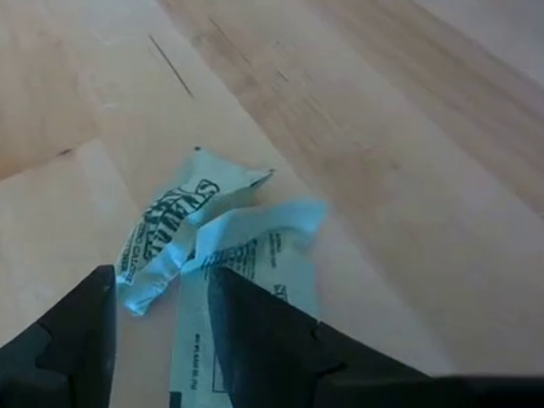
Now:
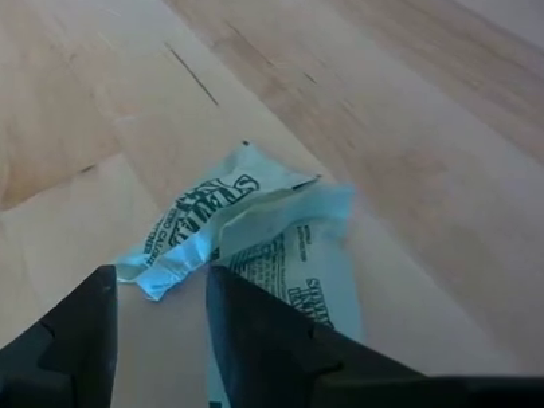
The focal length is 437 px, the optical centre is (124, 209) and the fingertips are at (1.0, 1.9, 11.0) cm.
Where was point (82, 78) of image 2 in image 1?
[67, 64]
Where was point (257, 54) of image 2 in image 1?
[234, 50]
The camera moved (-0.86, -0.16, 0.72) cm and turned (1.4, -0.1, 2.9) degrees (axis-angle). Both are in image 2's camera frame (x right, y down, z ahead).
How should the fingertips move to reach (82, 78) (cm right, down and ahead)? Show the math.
Match in image 1: (67, 64)
Lens distortion: small
With the camera's turn undone = (67, 64) rotated by (-1.4, 0.1, -2.9) degrees = (61, 79)
Shift in x = 61 - 82 = -21 px
Pixels from centre = 61 - 124 = -63 px
Depth = (focal length * move right - pixels from centre * move ahead) / shift = (437 * (-0.86) - (-63) * 0.72) / (-21) = (-375.82 - (-45.36)) / (-21) = -330.46 / (-21) = 15.7 cm
Right of the camera = (x - centre x) * depth / focal length = (82 - 124) * 15.7 / 437 = -1.5 cm
Down from the camera = (y - centre y) * depth / focal length = (78 - 209) * 15.7 / 437 = -4.7 cm
Offset = (right, down, depth) - fingertips = (-1.5, -4.7, 15.7) - (1.0, 1.9, 11.0) = (-2.5, -6.6, 4.7) cm
If I closed now, would that point be between the fingertips? no
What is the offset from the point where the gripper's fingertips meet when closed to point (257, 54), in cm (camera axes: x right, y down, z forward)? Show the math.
Match in image 1: (234, 50)
Lens distortion: small
With the camera's turn undone = (234, 50) rotated by (-1.4, 0.1, -2.9) degrees = (226, 57)
Shift in x = 226 - 257 = -31 px
Pixels from centre = 226 - 124 = 102 px
Depth = (focal length * move right - pixels from centre * move ahead) / shift = (437 * (-0.86) - 102 * 0.72) / (-31) = (-375.82 - 73.44) / (-31) = -449.26 / (-31) = 14.5 cm
Right of the camera = (x - centre x) * depth / focal length = (257 - 124) * 14.5 / 437 = 4.4 cm
Down from the camera = (y - centre y) * depth / focal length = (54 - 209) * 14.5 / 437 = -5.1 cm
Offset = (right, down, depth) - fingertips = (4.4, -5.1, 14.5) - (1.0, 1.9, 11.0) = (3.4, -7.0, 3.5) cm
If I closed now, would that point be between the fingertips? no
